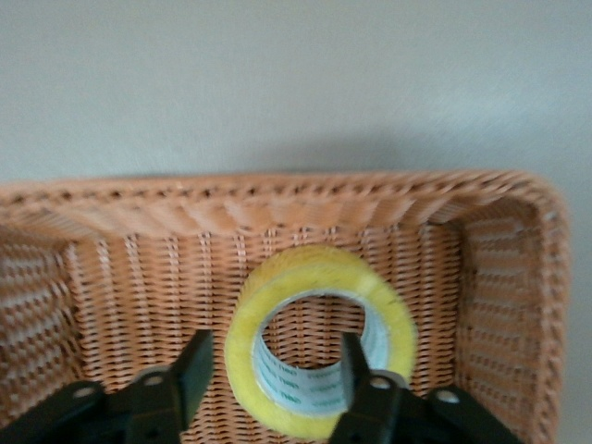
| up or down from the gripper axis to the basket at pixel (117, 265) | up |
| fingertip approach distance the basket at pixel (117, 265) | 0.08 metres |
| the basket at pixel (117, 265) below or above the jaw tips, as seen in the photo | above |
